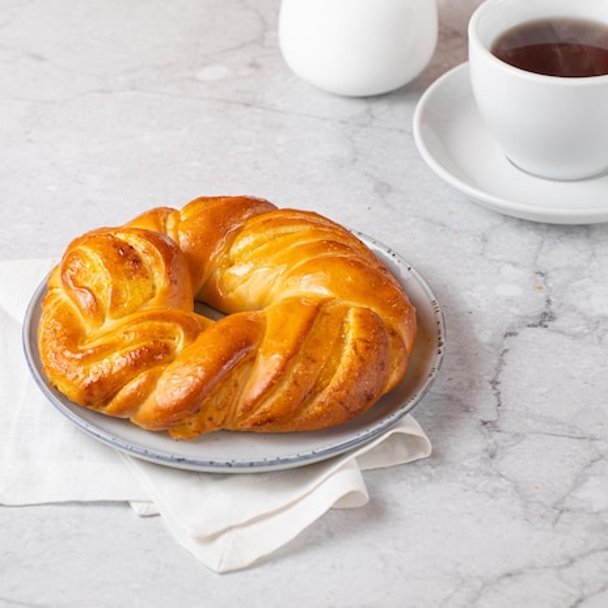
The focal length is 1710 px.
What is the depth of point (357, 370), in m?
0.773
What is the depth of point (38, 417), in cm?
82.0
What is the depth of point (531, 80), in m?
0.898
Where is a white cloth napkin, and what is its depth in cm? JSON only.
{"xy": [101, 472], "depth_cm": 79.0}
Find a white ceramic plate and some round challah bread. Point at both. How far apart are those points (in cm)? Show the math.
White ceramic plate: pixel (266, 443), depth ≈ 78.2 cm
Round challah bread: pixel (243, 357), depth ≈ 77.2 cm
Offset across the image ≈ 4.1 cm
Depth offset = 78.2 - 77.2 = 1.0 cm
Straight-line distance = √(offset across the image² + depth offset²) = √(4.1² + 1.0²) = 4.2 cm
